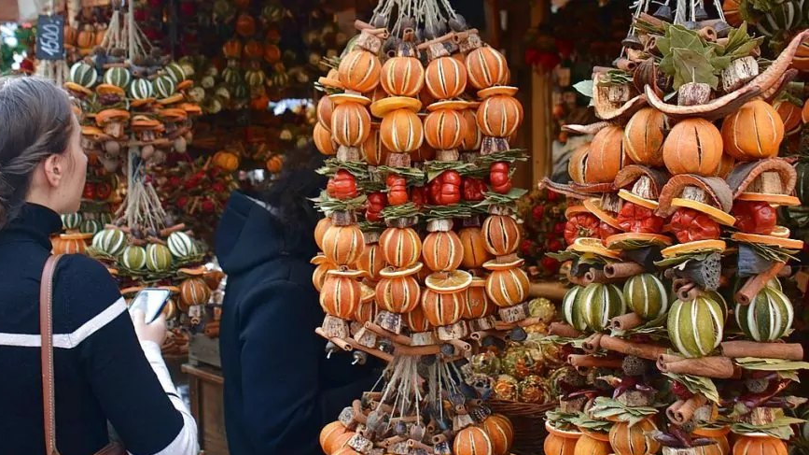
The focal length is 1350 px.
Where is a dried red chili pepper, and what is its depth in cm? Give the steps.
Pixel: (692, 226)
Opposite edges: (670, 221), (718, 230)
Size in pixels = √((718 − 670)² + (230 − 221)²) = 49 px
Real size ≈ 5.1 cm
Depth = focal length × real size / size in pixels = 1350 × 5.1 / 49 = 140.5 cm
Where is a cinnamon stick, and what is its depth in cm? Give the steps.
Pixel: (623, 347)
Opposite edges: (584, 341), (665, 351)
Size in pixels = √((665 − 584)² + (351 − 341)²) = 82 px
Real size ≈ 9.0 cm
Depth = focal length × real size / size in pixels = 1350 × 9.0 / 82 = 148.2 cm
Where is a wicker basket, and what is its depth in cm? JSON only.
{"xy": [525, 425], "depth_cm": 218.8}
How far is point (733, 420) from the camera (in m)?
1.445
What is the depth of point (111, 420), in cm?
162.3
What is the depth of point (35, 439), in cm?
161.2
